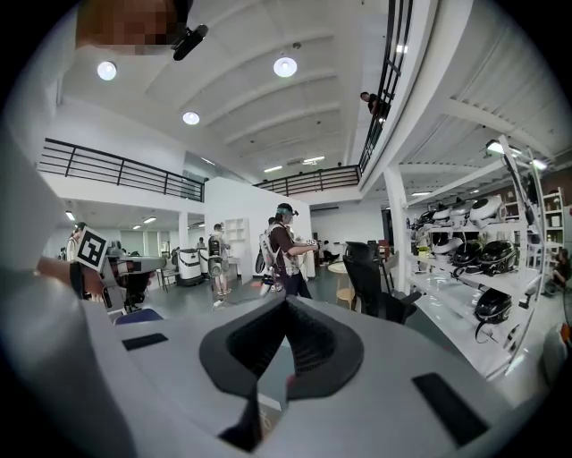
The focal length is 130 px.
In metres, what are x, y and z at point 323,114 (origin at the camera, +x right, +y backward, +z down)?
(1.562, -4.583, -4.895)

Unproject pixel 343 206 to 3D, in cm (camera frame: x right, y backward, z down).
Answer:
(240.0, -543.1, -103.3)

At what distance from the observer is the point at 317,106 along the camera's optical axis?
13.811 ft

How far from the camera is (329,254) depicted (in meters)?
5.29

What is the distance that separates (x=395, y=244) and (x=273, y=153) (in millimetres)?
7257

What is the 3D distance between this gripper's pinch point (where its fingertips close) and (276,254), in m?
1.54

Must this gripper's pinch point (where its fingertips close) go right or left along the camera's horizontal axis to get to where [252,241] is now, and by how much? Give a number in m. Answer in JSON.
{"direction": "left", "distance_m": 1.011}

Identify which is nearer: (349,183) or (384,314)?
(384,314)

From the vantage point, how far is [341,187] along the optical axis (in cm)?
467.0

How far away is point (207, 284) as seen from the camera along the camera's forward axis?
3409 millimetres

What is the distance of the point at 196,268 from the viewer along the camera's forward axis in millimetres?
3475

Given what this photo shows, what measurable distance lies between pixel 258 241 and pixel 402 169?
13.460 ft

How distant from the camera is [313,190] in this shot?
5.08m

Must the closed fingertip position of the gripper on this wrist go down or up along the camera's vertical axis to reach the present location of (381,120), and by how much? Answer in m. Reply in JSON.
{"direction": "up", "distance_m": 2.434}

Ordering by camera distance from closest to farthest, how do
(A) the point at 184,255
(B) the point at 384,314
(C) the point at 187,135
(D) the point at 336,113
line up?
(B) the point at 384,314 → (A) the point at 184,255 → (C) the point at 187,135 → (D) the point at 336,113

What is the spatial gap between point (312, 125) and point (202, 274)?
291.33 inches

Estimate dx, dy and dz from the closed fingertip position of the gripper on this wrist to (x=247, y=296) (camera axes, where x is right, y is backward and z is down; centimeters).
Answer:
(-85.6, -258.3, 137.4)

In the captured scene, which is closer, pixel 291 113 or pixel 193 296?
pixel 193 296

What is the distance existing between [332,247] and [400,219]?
361.9 centimetres

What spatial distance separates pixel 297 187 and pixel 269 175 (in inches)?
165.81

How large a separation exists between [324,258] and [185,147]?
726.2cm

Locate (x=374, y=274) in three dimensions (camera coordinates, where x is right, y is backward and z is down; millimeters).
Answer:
(609, -828, 306)

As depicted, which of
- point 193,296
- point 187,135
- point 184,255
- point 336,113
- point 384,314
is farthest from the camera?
point 336,113

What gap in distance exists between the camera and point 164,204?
3.33 metres

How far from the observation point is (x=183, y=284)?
307.8cm

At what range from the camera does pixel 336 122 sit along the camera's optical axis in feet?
16.26
